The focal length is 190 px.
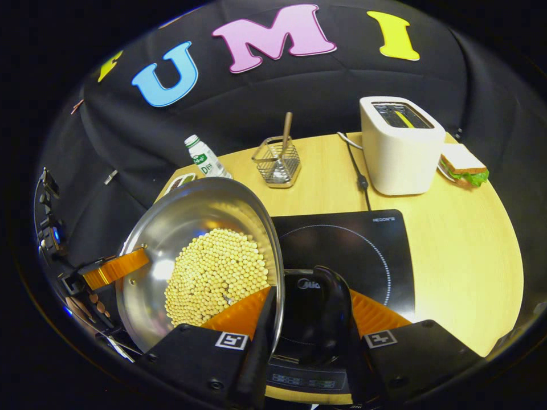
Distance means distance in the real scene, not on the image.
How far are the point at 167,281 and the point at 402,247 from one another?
0.348 m

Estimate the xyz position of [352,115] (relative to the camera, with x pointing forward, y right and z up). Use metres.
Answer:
(0.580, 0.289, 0.398)

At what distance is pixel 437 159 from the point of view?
0.701ft

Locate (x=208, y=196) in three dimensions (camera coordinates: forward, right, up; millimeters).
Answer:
(211, -78, 12)

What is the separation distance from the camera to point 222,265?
199mm

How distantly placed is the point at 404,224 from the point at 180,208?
1.084 feet

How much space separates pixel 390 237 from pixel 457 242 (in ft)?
0.506

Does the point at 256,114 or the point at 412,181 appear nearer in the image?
the point at 412,181

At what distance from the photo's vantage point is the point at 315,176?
1.447ft

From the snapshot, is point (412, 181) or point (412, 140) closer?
point (412, 140)

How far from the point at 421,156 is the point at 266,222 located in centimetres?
27.7

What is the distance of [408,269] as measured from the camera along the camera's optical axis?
7.40 inches

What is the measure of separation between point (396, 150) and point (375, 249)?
18.0 cm

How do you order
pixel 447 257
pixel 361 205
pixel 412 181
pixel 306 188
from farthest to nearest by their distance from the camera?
pixel 306 188
pixel 361 205
pixel 412 181
pixel 447 257

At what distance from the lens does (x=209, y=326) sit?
72 mm

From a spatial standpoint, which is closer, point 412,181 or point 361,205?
point 412,181

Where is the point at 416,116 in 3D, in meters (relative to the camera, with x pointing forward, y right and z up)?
(0.234, 0.266, 0.203)

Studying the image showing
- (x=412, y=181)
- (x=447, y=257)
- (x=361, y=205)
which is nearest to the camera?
(x=447, y=257)

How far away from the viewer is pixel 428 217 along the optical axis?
0.254m

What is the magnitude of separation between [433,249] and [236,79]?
82.9cm

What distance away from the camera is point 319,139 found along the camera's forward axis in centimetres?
55.6

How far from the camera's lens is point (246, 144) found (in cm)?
77.7

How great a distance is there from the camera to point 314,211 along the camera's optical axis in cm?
37.4
